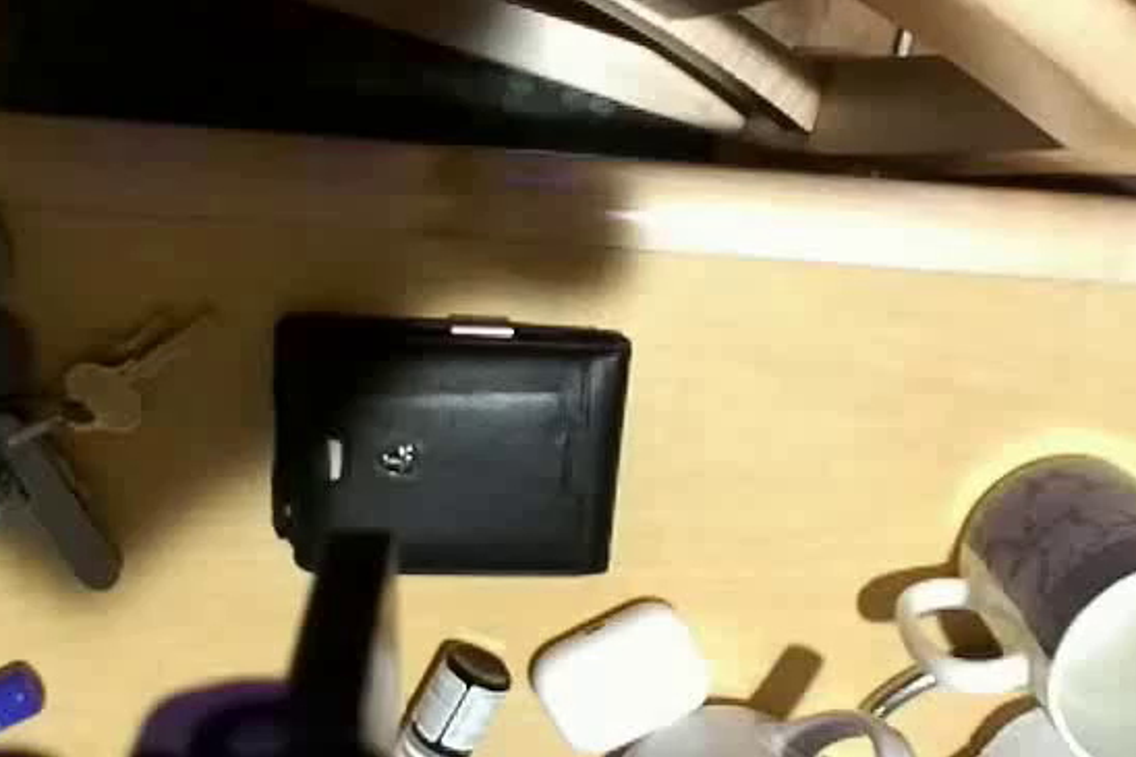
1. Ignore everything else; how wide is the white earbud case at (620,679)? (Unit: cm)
6.0 cm
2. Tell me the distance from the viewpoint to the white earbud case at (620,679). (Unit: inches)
21.3 in
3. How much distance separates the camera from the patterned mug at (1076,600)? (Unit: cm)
47.4 cm
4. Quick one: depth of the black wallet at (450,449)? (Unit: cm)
50.5 cm
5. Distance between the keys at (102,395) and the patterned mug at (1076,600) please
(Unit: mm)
322 mm
